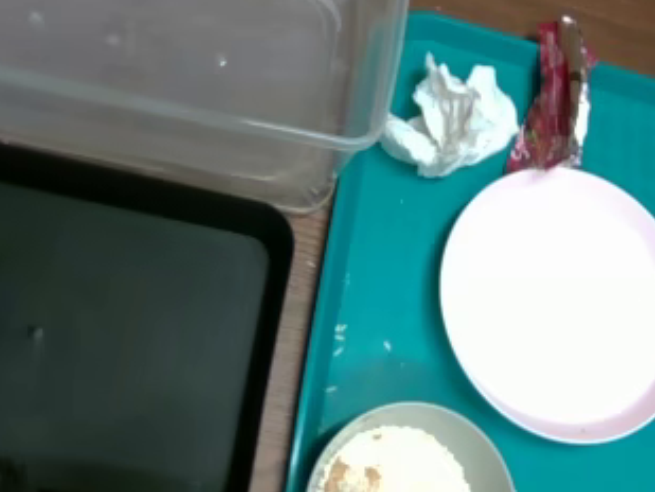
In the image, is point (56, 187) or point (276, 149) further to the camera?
point (56, 187)

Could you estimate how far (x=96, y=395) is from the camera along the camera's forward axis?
0.40 metres

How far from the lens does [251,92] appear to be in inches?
18.41

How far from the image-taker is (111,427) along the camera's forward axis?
0.40m

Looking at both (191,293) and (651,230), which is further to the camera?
(651,230)

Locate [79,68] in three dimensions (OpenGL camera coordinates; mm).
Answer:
(-158, 113, -452)

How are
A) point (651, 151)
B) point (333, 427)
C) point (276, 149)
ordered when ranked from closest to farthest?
point (276, 149), point (333, 427), point (651, 151)

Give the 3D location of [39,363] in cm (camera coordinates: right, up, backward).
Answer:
(-16.2, -6.7, -39.8)

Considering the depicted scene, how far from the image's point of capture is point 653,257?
0.48 meters

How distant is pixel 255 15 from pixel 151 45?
0.244 feet

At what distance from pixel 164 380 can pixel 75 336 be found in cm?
5.7

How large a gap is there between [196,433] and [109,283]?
0.10 meters

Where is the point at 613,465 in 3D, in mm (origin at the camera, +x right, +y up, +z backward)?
(189, -145, -440)

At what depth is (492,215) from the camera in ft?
1.54

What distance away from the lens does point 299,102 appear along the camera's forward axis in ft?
1.55

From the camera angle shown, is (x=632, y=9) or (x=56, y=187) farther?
(x=632, y=9)

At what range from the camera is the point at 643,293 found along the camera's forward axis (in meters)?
0.48

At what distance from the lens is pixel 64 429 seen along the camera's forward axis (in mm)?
390

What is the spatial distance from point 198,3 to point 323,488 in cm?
32.9

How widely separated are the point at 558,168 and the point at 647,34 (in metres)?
0.17

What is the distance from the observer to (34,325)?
0.40 meters

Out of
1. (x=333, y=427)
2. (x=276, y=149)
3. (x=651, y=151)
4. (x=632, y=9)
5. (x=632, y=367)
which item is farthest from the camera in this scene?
(x=632, y=9)

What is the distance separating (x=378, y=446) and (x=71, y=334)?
190 millimetres
